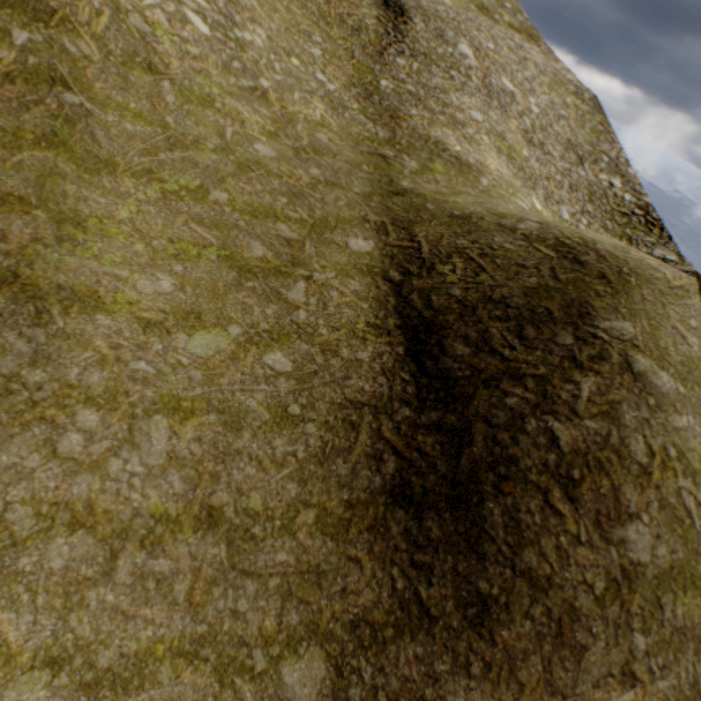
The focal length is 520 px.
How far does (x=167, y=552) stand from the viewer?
14.0 meters

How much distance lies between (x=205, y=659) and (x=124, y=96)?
2023 centimetres

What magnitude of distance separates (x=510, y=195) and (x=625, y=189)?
2204 centimetres

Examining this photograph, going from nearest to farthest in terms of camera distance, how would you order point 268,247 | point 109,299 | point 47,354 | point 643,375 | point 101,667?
1. point 101,667
2. point 47,354
3. point 109,299
4. point 643,375
5. point 268,247

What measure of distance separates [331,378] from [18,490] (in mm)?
9557

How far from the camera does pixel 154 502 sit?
47.0 ft

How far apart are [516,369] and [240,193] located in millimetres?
12968

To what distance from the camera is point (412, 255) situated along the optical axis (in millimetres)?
21762

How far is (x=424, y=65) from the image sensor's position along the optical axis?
3736 cm

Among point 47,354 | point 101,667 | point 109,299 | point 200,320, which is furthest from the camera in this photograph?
point 200,320

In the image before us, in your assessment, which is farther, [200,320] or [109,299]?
[200,320]

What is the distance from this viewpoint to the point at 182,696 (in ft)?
42.3

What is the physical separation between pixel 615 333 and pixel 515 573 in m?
9.08

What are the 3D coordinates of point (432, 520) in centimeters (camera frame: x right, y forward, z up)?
(244, 1608, -506)

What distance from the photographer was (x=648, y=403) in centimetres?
1814

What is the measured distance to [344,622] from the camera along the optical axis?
14811 mm

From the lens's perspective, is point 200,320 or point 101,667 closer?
point 101,667

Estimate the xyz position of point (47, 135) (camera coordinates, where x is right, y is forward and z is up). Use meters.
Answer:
(-10.83, 17.71, 7.71)

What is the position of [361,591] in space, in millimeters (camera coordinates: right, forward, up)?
(269, 15161, -6791)

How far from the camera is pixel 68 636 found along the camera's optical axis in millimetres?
12275

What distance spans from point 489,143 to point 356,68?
33.8 feet

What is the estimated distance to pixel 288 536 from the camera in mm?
15378
